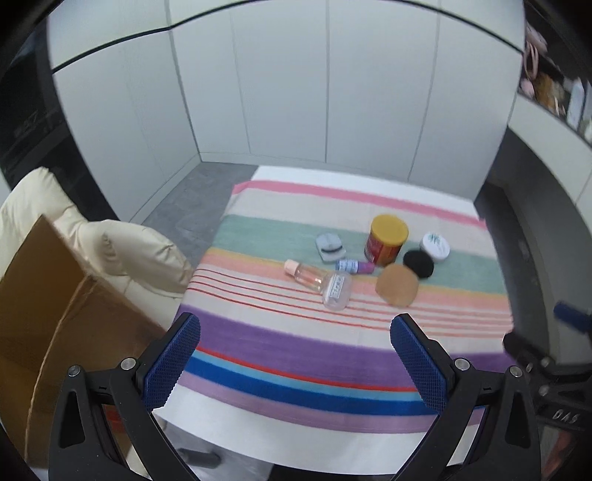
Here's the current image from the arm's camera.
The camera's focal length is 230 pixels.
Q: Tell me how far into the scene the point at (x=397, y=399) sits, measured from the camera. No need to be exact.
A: It's about 21 centimeters away.
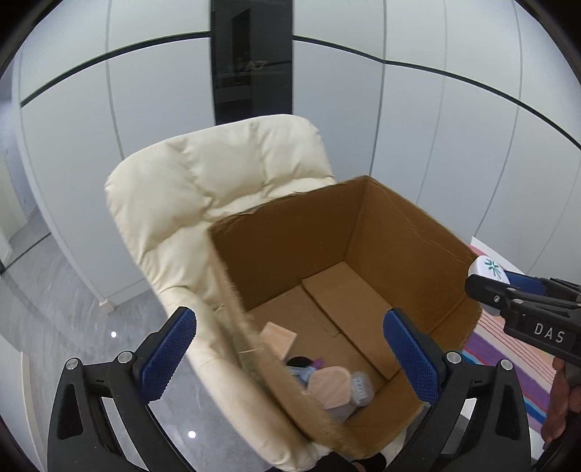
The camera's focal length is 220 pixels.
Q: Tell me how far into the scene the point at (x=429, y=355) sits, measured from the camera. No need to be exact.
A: It's about 6 centimeters away.
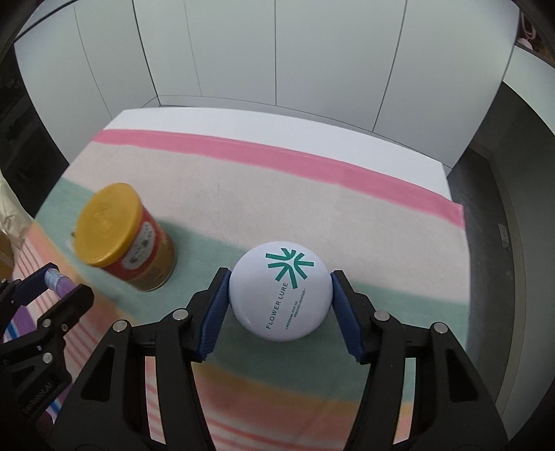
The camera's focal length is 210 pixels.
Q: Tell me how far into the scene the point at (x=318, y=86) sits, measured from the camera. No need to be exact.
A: It's about 77 centimeters away.
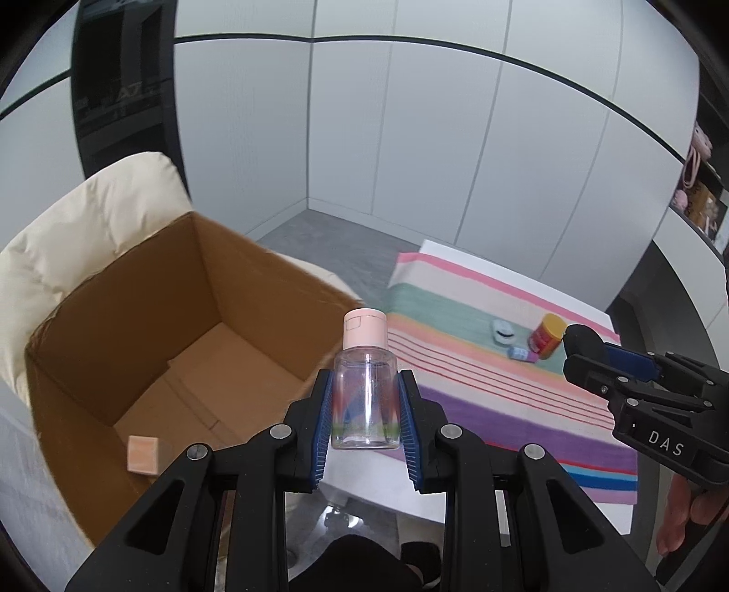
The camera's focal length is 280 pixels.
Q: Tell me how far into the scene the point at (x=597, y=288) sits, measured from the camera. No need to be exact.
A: It's about 102 centimeters away.
